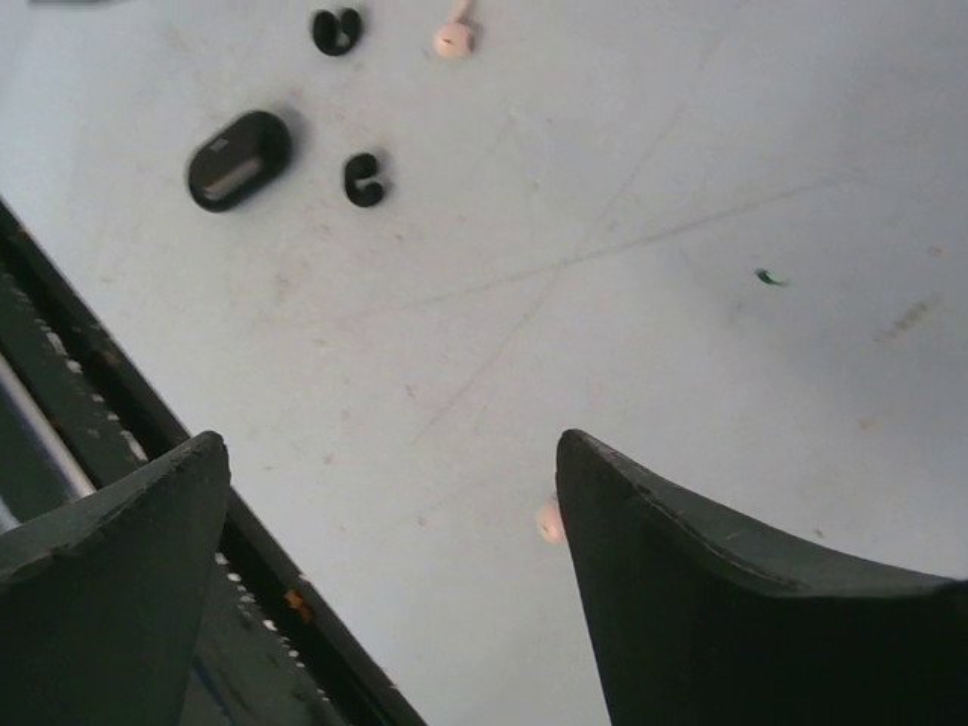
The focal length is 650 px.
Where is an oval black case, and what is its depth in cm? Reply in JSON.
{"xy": [242, 158], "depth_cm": 33.8}
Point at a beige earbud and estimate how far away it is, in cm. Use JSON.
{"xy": [451, 41], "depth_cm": 30.3}
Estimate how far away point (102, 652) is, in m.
0.085
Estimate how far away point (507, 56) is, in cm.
29.9
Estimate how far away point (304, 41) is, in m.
0.349
